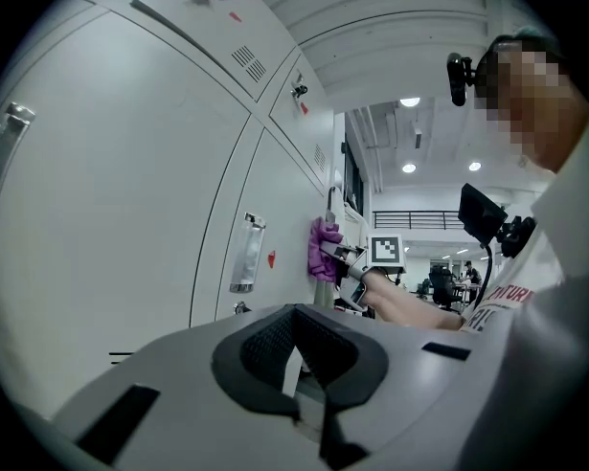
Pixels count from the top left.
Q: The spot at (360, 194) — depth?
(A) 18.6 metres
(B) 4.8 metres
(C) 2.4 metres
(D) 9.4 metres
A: (B) 4.8 metres
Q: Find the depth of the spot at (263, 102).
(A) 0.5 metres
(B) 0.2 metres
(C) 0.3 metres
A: (B) 0.2 metres
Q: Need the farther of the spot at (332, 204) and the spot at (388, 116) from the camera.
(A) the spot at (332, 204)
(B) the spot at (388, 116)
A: (B) the spot at (388, 116)
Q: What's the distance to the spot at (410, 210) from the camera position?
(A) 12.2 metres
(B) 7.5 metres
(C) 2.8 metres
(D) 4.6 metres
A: (D) 4.6 metres
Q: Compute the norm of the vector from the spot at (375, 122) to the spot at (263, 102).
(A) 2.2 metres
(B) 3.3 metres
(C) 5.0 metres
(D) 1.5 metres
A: (C) 5.0 metres
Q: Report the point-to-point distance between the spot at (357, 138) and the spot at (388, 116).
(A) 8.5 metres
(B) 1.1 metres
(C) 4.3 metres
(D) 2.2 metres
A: (B) 1.1 metres
